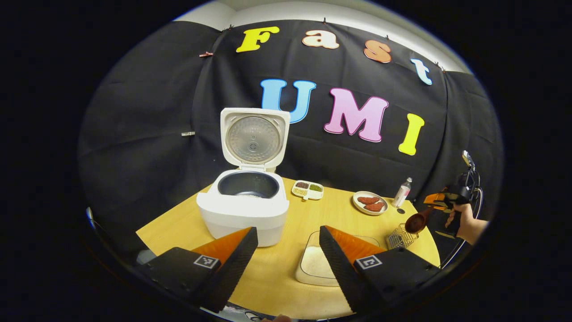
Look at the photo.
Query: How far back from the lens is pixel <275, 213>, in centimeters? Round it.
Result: 29 cm
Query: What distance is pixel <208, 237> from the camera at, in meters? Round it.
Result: 0.35 m
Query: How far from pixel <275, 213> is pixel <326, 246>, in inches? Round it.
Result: 7 in
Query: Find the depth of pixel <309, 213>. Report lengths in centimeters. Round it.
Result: 55 cm
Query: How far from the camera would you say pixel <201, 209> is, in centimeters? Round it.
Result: 27 cm
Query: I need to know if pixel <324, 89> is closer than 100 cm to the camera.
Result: yes
